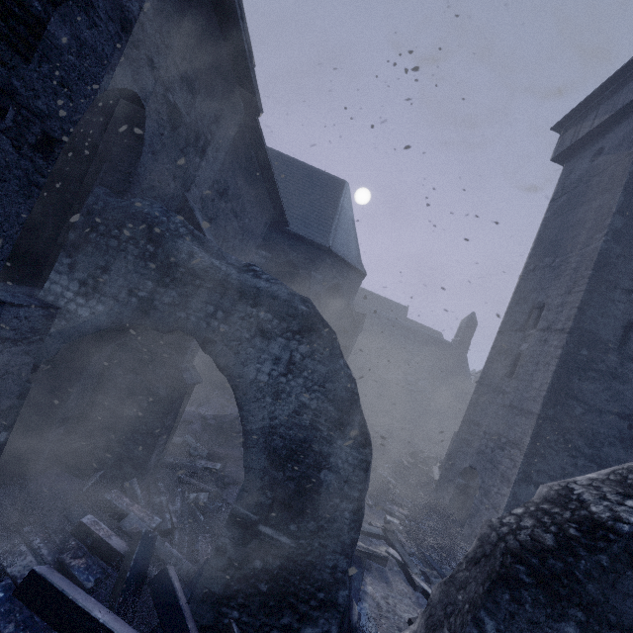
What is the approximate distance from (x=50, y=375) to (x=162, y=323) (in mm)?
1742

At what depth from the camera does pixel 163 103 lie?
414 cm

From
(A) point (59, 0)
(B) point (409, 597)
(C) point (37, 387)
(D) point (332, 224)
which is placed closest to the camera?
(A) point (59, 0)

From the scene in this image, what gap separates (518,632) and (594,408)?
26.9ft

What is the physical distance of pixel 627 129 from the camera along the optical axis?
9484 mm

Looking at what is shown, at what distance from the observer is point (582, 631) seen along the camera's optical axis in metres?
2.17

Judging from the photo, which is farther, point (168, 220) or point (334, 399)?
point (168, 220)

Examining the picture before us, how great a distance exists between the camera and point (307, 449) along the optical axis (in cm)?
349

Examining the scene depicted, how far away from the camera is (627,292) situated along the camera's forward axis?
838 cm

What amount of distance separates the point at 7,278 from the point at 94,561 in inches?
130

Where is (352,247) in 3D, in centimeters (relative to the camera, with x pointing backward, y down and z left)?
(-1606, -349, -183)

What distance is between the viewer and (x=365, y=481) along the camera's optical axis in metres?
3.53

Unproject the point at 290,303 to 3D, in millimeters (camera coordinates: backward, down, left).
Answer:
(-3748, -158, 310)

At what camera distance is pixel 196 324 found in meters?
3.76

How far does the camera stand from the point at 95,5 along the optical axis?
2.88 metres

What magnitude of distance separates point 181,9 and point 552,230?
12.2 metres

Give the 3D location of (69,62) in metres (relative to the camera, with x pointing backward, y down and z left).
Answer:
(-2.88, -2.31, 2.24)

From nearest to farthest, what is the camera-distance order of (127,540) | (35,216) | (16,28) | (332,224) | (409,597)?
(16,28) → (35,216) → (127,540) → (409,597) → (332,224)

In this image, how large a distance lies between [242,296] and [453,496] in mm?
10179

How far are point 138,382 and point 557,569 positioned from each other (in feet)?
18.3

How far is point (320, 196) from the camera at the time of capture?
53.8ft

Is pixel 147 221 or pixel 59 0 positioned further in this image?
pixel 147 221

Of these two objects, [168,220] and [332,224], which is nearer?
[168,220]
